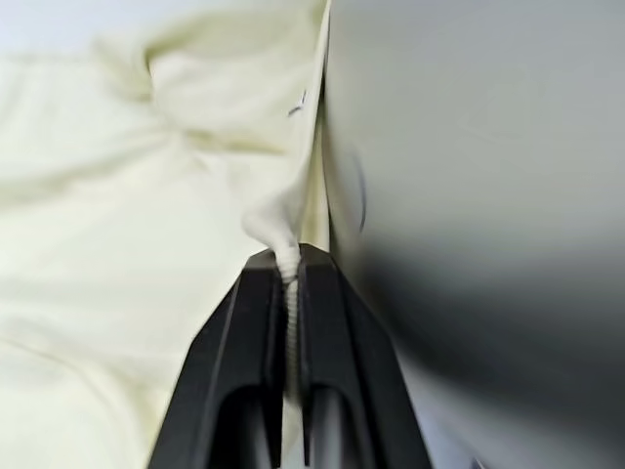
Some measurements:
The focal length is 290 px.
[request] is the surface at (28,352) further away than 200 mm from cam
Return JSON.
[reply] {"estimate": false}
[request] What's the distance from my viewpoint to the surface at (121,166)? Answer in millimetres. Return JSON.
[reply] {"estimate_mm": 171}
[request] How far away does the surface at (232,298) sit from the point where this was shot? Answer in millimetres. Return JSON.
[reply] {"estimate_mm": 68}
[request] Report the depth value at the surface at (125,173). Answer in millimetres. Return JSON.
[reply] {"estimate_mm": 170}
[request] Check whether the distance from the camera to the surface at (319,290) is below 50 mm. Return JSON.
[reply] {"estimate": false}
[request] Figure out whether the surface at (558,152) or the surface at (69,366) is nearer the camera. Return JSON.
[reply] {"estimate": "surface at (558,152)"}
